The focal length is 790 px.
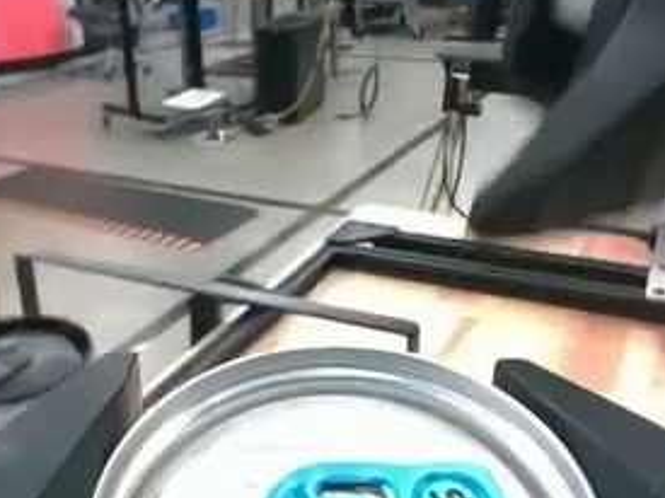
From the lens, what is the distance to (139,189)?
3.541 m

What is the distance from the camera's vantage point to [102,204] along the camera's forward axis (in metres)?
3.375

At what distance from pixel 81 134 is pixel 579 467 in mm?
4625

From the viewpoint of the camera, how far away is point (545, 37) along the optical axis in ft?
0.662

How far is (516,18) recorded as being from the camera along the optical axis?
20.2cm

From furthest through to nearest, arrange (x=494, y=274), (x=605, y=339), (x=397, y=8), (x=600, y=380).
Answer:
(x=397, y=8), (x=494, y=274), (x=605, y=339), (x=600, y=380)

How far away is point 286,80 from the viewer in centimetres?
453.4

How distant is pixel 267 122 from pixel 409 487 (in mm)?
4496

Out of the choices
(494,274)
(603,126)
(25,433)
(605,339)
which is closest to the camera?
(25,433)

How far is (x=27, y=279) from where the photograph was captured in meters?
0.378

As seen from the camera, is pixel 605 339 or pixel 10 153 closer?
pixel 605 339

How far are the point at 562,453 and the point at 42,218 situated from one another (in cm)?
338.8

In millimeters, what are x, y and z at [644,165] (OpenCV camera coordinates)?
(58, -16, 155)

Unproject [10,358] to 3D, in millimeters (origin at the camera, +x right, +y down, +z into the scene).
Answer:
(-102, 35, 240)

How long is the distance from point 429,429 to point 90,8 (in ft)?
18.731

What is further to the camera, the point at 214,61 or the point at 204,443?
the point at 214,61

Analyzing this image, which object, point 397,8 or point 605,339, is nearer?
point 605,339

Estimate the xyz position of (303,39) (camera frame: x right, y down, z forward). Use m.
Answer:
(-0.177, -1.200, 4.515)

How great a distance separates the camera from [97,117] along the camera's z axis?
4746mm

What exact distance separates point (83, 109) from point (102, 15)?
847 millimetres

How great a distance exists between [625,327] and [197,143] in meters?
3.749

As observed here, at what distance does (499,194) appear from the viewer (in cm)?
12.8

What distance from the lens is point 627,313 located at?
69.3cm
